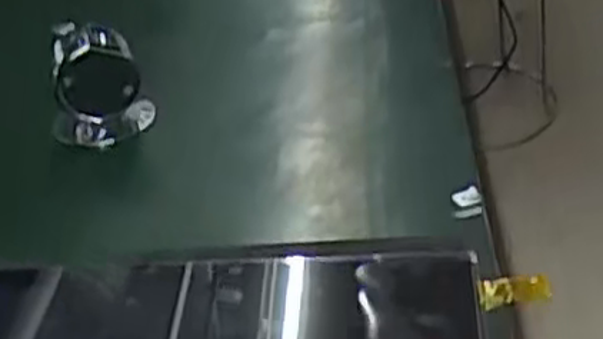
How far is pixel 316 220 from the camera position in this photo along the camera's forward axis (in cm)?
42.0

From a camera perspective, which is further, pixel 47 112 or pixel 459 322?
pixel 47 112

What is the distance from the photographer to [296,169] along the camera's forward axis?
46.0 cm

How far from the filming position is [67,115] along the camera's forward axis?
492 mm

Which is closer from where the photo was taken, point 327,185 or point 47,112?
point 327,185

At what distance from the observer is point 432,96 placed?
0.59 meters

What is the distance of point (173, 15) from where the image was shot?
1104mm

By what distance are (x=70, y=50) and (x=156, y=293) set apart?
0.20 meters

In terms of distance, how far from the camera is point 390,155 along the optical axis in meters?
0.49

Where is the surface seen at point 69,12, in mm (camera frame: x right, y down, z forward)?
(-250, -170, 1040)

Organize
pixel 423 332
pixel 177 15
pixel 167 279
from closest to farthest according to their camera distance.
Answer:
pixel 423 332 → pixel 167 279 → pixel 177 15

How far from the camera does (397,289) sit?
320 mm

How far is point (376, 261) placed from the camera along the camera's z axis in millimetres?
335

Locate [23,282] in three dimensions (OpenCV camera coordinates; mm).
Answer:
(-101, 41, 351)

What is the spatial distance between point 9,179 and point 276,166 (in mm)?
143

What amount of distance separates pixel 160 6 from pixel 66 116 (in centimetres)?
59.4

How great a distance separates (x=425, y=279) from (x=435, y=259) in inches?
0.45

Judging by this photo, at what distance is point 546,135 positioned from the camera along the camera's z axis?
243.1 centimetres

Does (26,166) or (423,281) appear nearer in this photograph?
(423,281)

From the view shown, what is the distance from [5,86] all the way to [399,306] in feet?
0.86

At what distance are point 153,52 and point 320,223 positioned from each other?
28.68 inches

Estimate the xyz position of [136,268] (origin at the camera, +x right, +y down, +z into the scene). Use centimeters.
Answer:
(-5.9, 3.5, 34.0)

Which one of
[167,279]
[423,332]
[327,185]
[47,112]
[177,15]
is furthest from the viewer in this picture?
[177,15]
